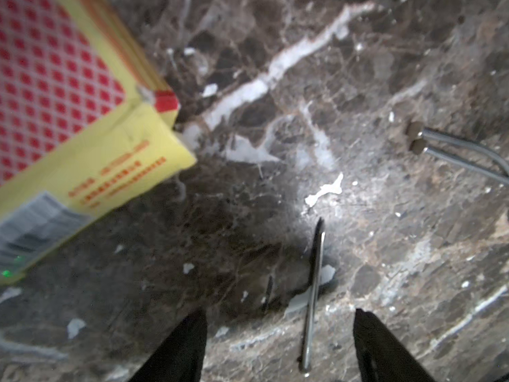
Do I correct left or right to get aligned with the yellow cardboard playing-card box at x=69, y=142? Answer: left
From this vantage point, how far off is the yellow cardboard playing-card box? (Unit: inches) No need to be exact. Answer: 2
